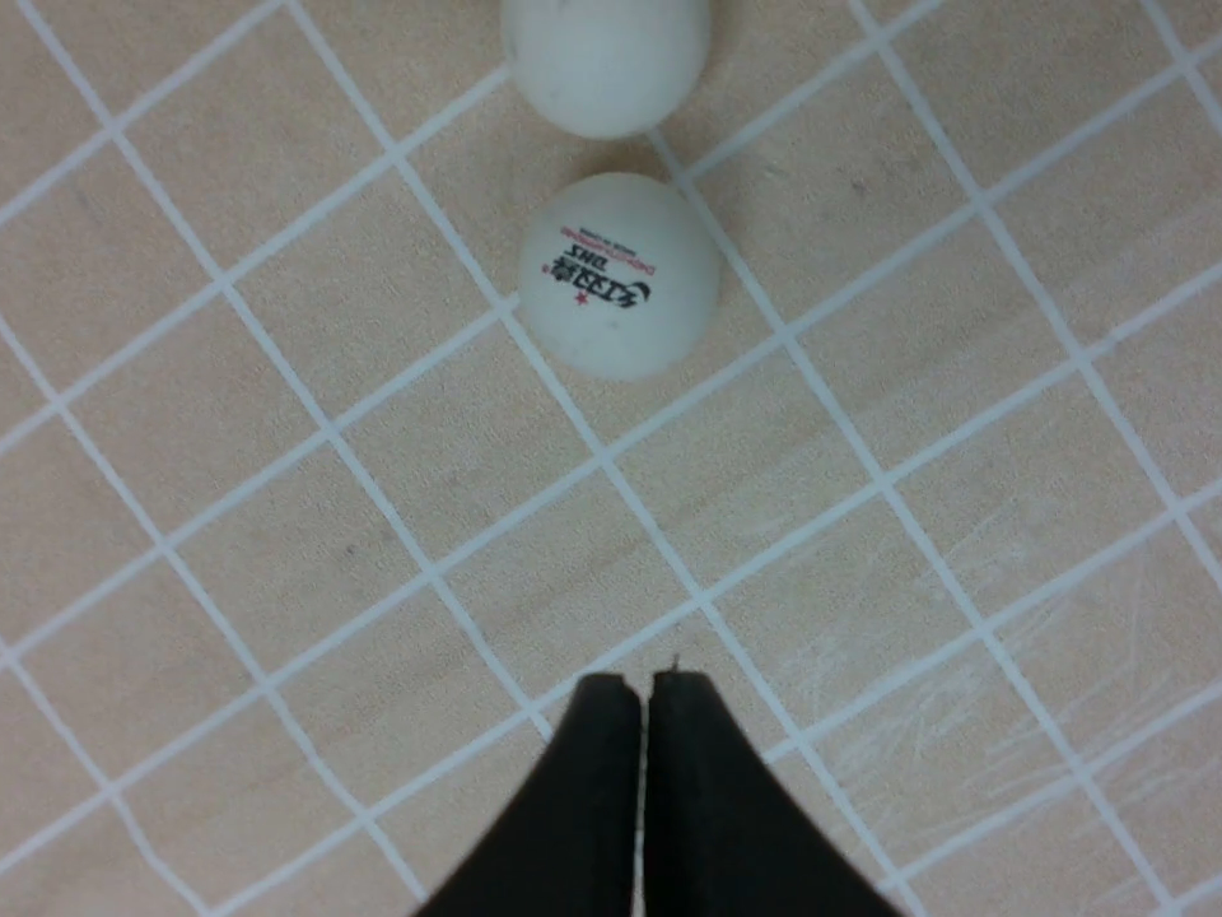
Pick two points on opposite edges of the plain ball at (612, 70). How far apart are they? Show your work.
True span ≈ 3.5 cm
Opposite edges: (512, 70), (703, 70)
Apparent span = 703 − 512 = 191 px
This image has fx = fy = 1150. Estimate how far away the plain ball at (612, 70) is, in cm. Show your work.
Depth = focal length × true span ÷ apparent span = 1150 × 3.5 ÷ 191 = 21.1 cm
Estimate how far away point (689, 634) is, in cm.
25.6
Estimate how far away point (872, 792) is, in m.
0.26
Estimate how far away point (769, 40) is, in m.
0.23
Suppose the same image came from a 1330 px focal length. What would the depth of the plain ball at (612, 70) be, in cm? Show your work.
Depth = focal length × true span ÷ apparent span = 1330 × 3.5 ÷ 191 = 24.4 cm
